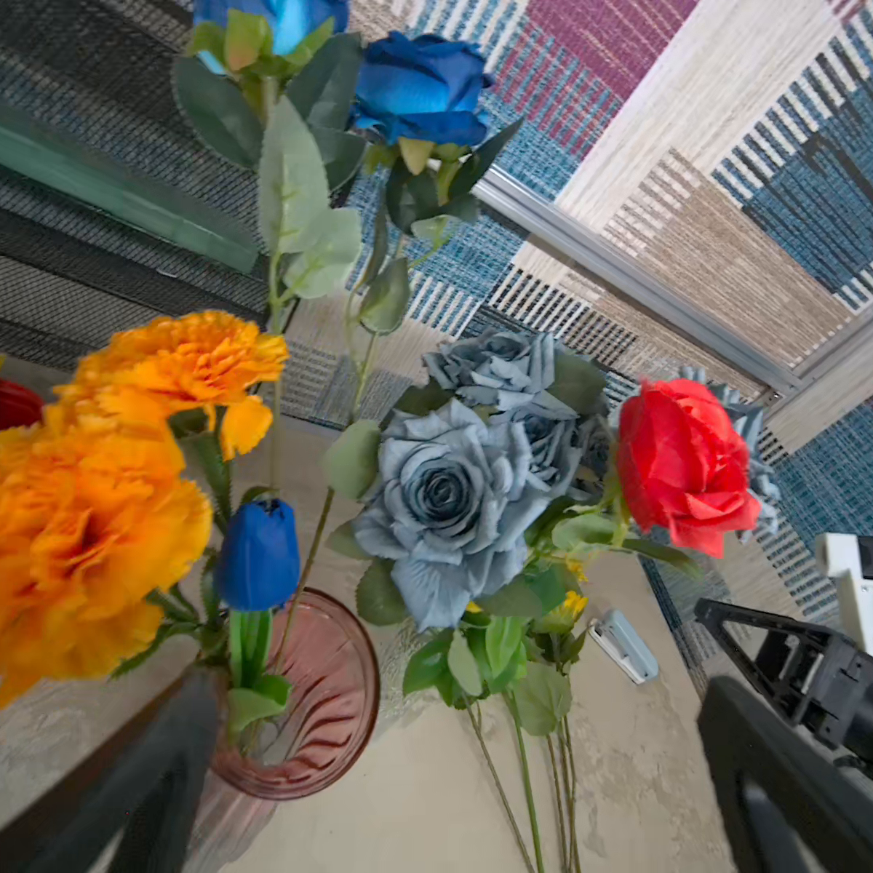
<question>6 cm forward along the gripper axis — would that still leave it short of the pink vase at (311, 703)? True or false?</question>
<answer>true</answer>
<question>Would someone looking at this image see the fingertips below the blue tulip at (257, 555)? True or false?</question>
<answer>true</answer>
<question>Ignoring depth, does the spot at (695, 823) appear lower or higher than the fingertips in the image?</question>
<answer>lower</answer>
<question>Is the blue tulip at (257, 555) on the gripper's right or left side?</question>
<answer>left</answer>
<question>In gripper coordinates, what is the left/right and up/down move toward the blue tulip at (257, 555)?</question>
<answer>8.2 cm to the left, 3.8 cm down</answer>
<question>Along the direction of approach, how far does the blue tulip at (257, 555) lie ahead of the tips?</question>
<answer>approximately 8.3 cm</answer>
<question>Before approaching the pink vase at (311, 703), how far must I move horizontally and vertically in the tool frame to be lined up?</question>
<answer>9.6 cm to the left, 18.2 cm down</answer>
